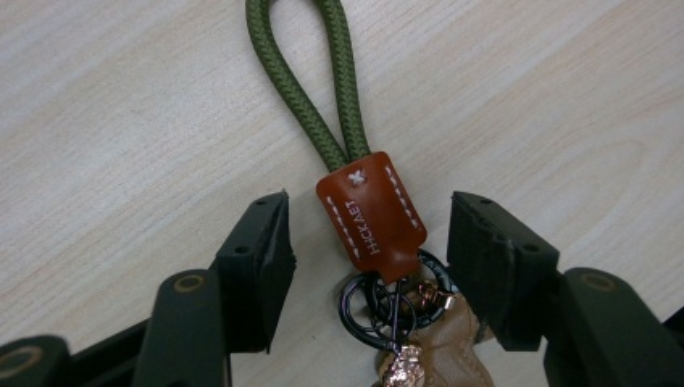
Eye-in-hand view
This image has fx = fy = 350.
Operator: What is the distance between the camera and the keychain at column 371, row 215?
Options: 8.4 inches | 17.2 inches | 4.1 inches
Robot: 4.1 inches
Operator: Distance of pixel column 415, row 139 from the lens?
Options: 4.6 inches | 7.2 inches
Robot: 4.6 inches
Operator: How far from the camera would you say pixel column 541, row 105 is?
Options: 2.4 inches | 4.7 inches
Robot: 4.7 inches
